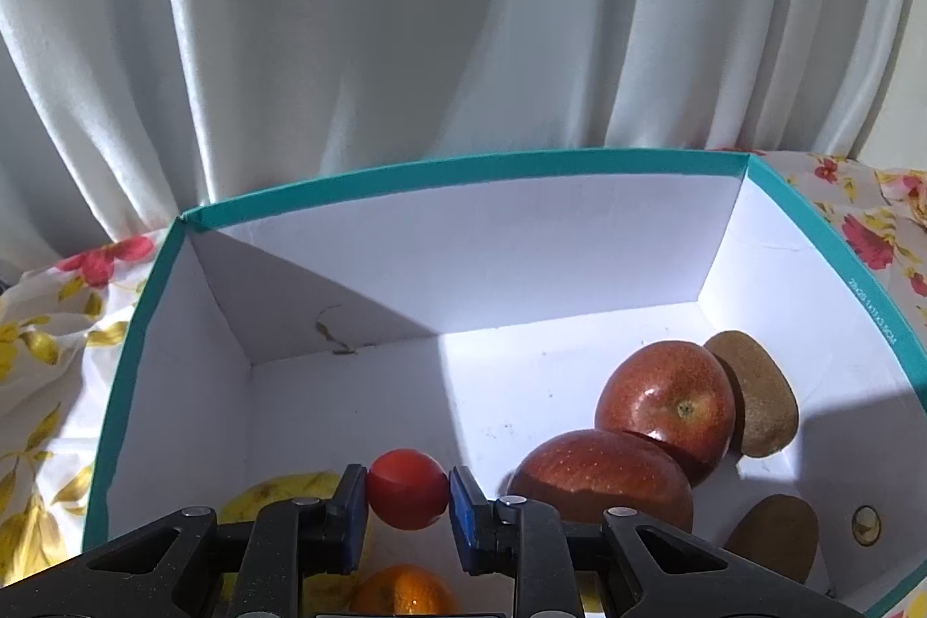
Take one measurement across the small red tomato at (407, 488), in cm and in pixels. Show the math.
Physical size ≈ 2.3 cm
Endpoints: (407, 448), (407, 529)
Size in the image = 529 - 448 = 81 px
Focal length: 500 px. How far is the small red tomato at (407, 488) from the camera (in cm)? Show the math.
Distance from the camera = focal length * physical size / size in the image = 500 * 2.3 / 81 = 14.2 cm
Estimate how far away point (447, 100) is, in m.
0.355
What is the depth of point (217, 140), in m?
0.314
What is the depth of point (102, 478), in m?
0.123
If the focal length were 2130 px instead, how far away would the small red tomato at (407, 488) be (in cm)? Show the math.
Distance from the camera = focal length * physical size / size in the image = 2130 * 2.3 / 81 = 60.5 cm
